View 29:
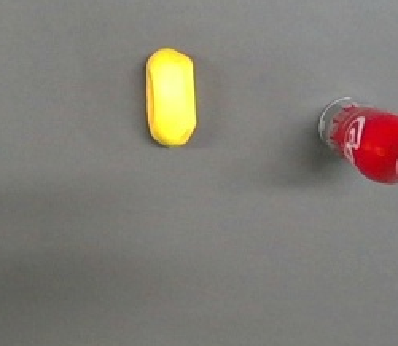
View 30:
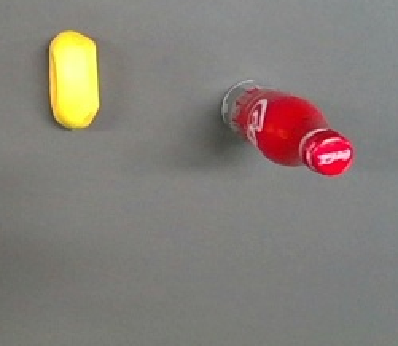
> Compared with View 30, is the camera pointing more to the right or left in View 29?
left
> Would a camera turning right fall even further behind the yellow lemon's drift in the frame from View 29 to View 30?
yes
